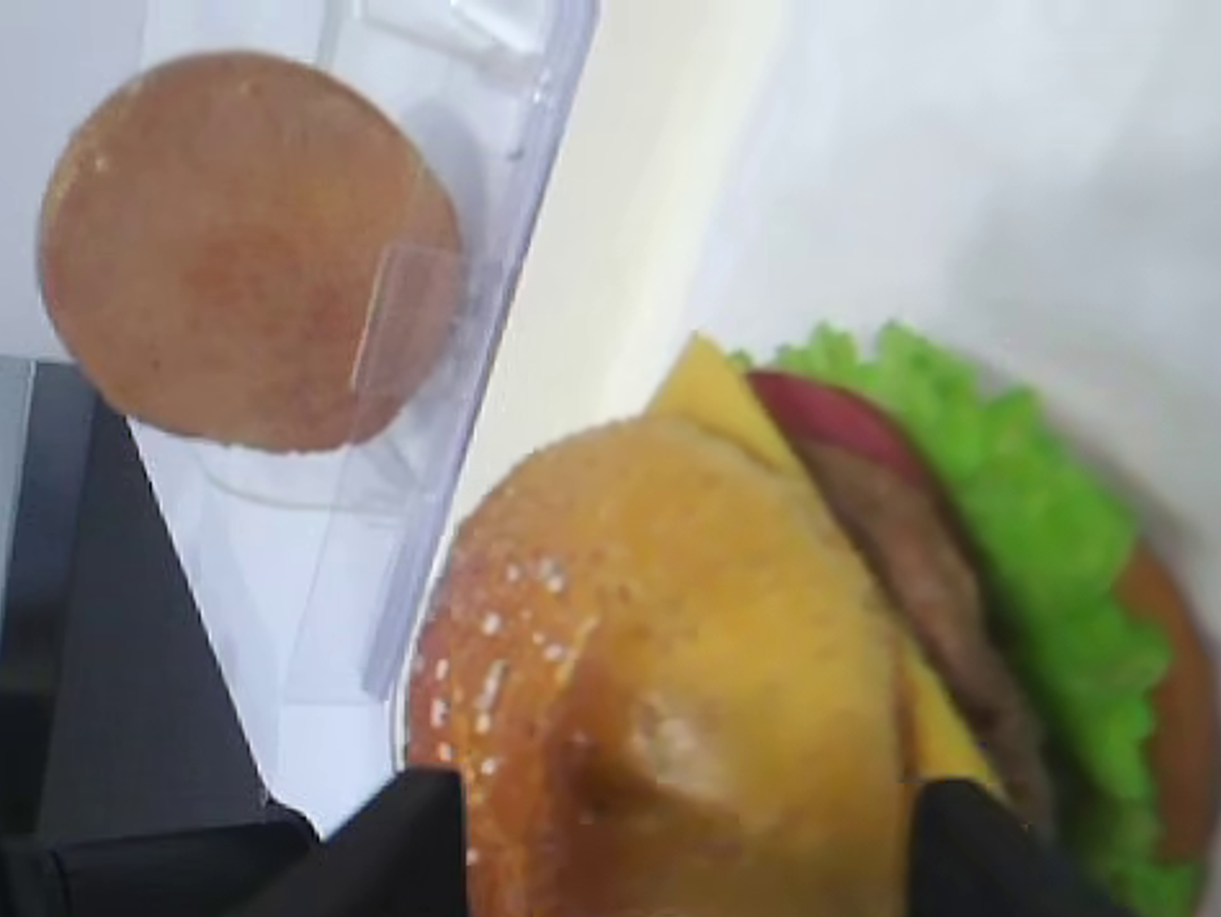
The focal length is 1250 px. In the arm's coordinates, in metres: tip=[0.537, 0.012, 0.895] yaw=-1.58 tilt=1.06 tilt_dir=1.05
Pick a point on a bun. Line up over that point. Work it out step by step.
Bun: at (230, 199)
Where the gripper would land: (753, 832)
Gap right in the picture ~ -0.194 m
Gap up in the picture ~ 0.122 m
Picture right, in the arm's axes = (cos(yaw), sin(yaw)) = (cos(-1.58), sin(-1.58)) = (-0.009, -1.000)
Picture up, in the arm's axes = (-sin(yaw), cos(yaw)) = (1.000, -0.009)
Move = gap right * picture right + gap up * picture up = -0.194 * (-0.009, -1.000) + 0.122 * (1.000, -0.009) = (0.124, 0.193) m
Target = tip + move = (0.537, 0.012) + (0.124, 0.193) = (0.661, 0.205) m
Distance to move = sqrt(0.124**2 + 0.193**2) = 0.229 m
Already lined up (within 0.02 m)? 0.229 >= 0.02, so no
